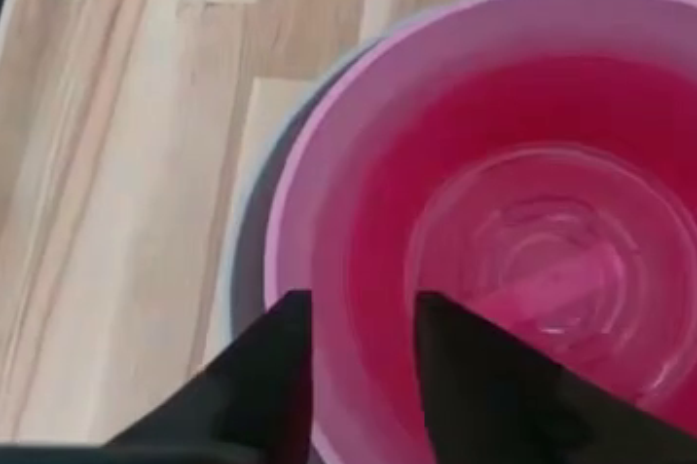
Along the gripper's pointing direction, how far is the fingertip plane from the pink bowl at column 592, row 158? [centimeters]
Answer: 10.1 centimeters
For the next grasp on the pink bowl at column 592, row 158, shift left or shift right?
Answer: right
